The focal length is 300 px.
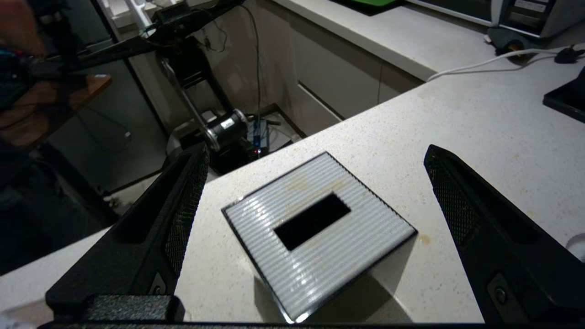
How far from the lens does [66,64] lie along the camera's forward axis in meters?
1.00

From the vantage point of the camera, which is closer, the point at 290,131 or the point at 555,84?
the point at 555,84

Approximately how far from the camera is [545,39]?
0.69 metres

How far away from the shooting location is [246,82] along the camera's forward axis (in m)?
1.86

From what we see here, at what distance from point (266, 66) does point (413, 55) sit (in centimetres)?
121.2

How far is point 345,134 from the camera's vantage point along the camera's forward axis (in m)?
0.58

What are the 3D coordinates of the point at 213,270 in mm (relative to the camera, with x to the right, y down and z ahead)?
(-114, 140, 413)

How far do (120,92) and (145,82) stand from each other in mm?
133

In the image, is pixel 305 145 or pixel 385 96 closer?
pixel 305 145

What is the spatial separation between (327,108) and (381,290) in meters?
1.12

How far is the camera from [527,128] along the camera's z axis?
535mm

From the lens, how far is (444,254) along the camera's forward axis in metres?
0.40

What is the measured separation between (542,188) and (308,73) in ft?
3.59

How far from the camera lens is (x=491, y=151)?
1.668ft

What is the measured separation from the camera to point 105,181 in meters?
1.74

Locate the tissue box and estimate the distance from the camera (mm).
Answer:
[316, 228], 272 mm

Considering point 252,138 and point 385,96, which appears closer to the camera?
point 385,96

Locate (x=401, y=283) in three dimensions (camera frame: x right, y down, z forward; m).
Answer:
(0.135, 0.144, 0.378)
